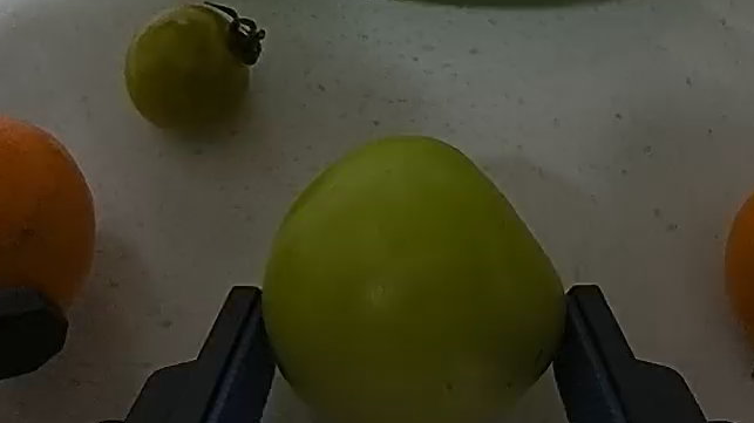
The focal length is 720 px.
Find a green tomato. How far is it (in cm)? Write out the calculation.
Position in the image: (184, 66)
Endpoints: (167, 128), (211, 4)
Apparent size = √((211 − 167)² + (128 − 4)²) = 132 px
Actual size ≈ 2.8 cm
Depth = focal length × actual size / apparent size = 720 × 2.8 / 132 = 15.3 cm
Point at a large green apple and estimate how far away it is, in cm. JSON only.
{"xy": [413, 304], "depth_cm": 9.4}
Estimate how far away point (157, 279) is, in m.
0.14
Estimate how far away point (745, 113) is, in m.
0.17
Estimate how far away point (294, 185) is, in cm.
15.5
